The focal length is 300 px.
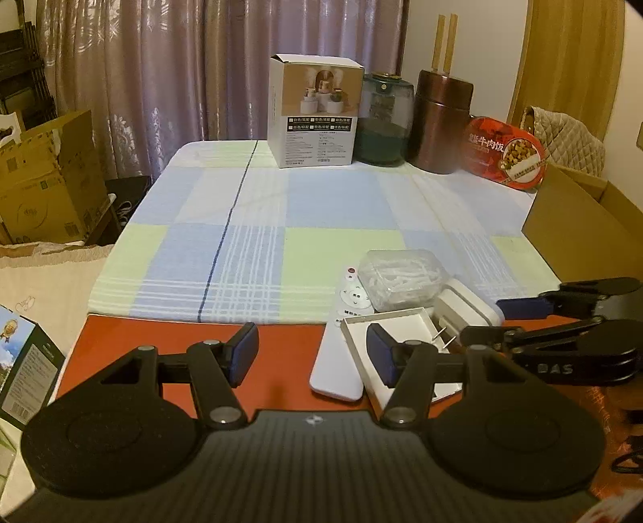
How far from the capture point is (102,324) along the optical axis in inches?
9.27

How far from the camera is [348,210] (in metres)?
0.408

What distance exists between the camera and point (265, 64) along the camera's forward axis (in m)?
1.130

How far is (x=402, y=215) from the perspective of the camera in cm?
41.1

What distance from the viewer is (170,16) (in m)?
0.894

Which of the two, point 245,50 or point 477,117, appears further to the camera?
point 245,50

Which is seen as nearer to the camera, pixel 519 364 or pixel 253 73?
pixel 519 364

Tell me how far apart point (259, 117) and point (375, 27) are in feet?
2.323

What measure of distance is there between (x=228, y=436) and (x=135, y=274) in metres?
0.294

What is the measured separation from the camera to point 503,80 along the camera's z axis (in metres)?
0.564

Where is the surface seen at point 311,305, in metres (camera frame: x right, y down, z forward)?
(-0.003, 0.046, 0.279)

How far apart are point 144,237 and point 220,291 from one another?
5.54 inches

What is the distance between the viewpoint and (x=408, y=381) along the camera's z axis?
75 millimetres

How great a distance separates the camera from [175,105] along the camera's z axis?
1191mm

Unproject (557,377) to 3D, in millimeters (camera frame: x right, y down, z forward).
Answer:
(127, 63, 109)

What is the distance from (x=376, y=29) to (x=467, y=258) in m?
1.288

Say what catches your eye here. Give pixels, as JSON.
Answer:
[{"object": "white tray", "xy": [385, 322]}]

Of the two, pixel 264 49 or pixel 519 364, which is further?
pixel 264 49
